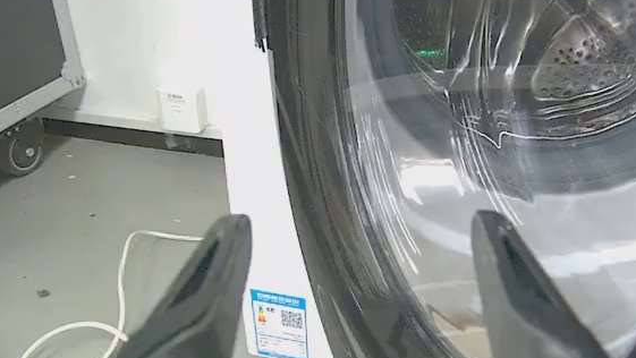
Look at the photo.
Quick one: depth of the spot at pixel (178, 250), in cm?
Depth: 97.6 cm.
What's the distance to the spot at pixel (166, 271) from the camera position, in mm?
That's 927 mm.
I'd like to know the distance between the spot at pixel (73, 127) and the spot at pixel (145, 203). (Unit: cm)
About 39.2 cm apart.
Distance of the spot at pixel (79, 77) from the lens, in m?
Around 1.277 m.
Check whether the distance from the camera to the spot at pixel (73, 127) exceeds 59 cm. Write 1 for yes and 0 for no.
1
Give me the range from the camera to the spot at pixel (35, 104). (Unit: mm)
Maybe 1172 mm.
